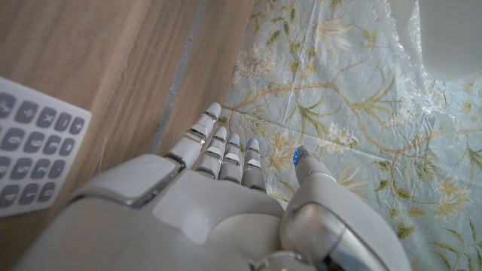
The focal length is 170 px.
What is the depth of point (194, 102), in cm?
27.2
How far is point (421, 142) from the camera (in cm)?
41.9
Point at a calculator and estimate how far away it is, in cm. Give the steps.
Position in the image: (49, 120)
Edge pixels: (45, 95), (45, 208)
Size in pixels = 208 - 95 = 113 px
Real size ≈ 5.9 cm
Distance = focal length × real size / size in pixels = 170 × 5.9 / 113 = 8.9 cm
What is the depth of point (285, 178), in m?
0.45
